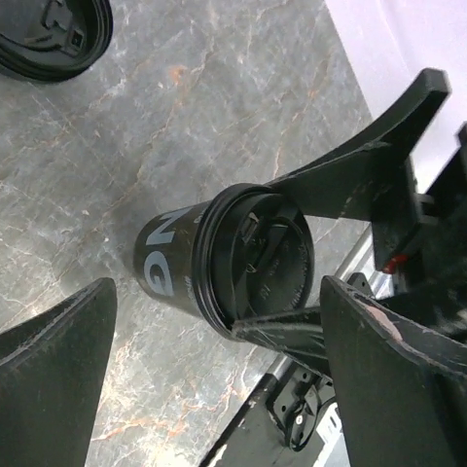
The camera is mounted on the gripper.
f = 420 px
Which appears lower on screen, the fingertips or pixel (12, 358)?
Pixel (12, 358)
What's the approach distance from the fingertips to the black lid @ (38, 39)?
About 0.170 m
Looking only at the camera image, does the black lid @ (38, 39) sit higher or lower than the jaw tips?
Higher
